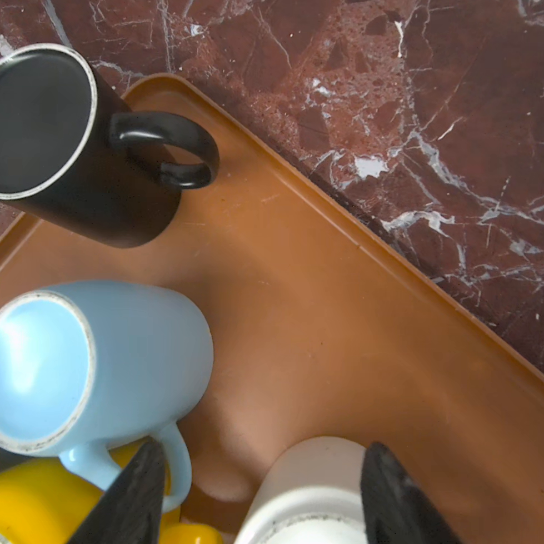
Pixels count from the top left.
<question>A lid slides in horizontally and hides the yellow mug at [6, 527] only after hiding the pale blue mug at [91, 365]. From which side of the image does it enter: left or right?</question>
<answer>Right.</answer>
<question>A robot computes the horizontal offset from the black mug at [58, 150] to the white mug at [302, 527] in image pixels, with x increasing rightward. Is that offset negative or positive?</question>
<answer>Positive.</answer>
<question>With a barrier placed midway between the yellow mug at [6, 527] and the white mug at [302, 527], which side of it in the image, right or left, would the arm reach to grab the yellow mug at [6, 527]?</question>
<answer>Left.</answer>
